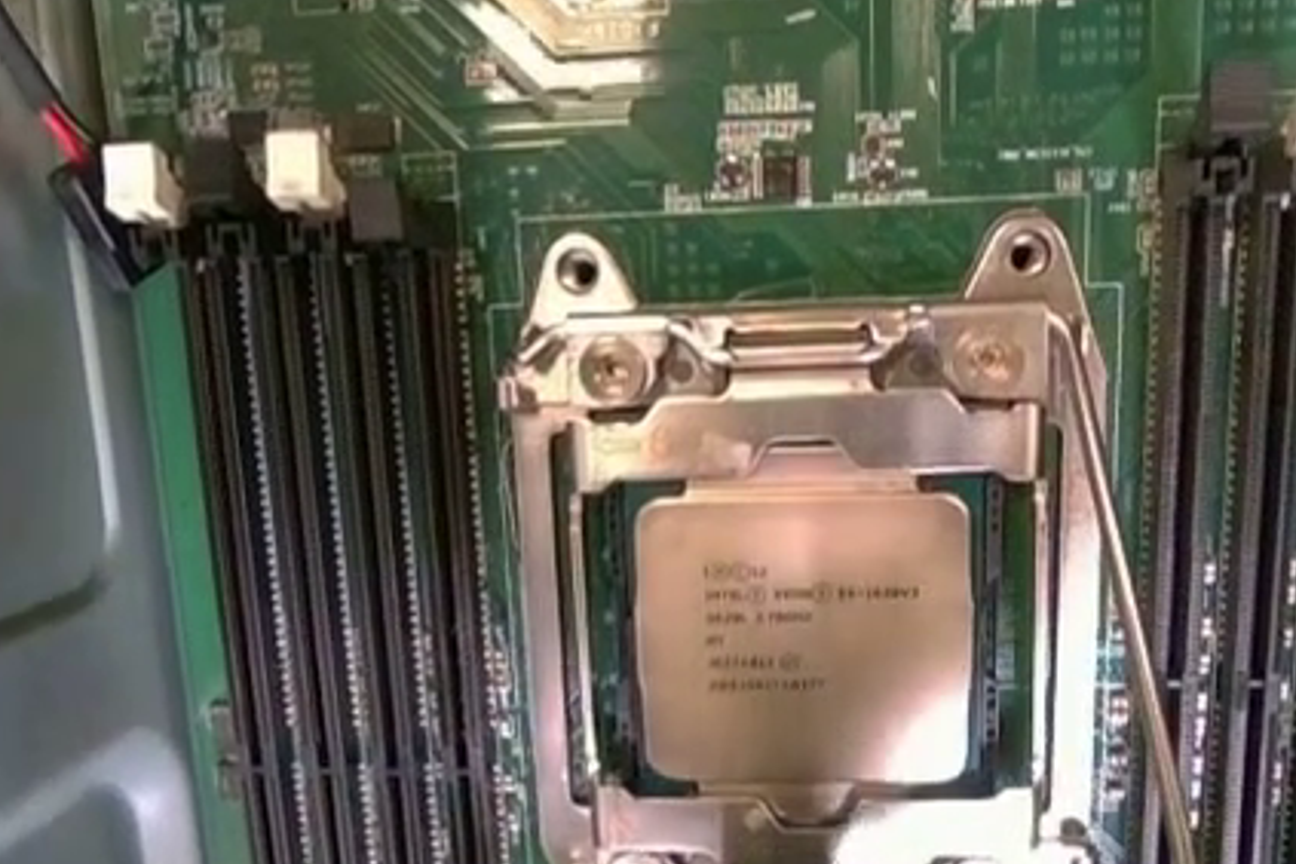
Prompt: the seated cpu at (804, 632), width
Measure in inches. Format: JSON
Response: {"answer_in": 1.7}

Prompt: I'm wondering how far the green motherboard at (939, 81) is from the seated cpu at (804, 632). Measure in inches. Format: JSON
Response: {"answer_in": 2.8}

